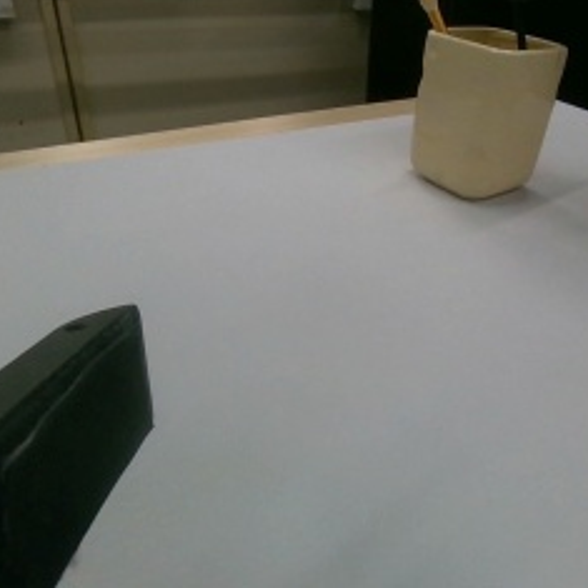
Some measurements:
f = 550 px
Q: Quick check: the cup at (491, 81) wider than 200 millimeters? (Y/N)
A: N.
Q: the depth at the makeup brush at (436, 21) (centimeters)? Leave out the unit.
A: 39.0
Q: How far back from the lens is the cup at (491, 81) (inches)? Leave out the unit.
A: 14.3
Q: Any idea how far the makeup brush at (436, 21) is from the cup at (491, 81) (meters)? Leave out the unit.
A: 0.068
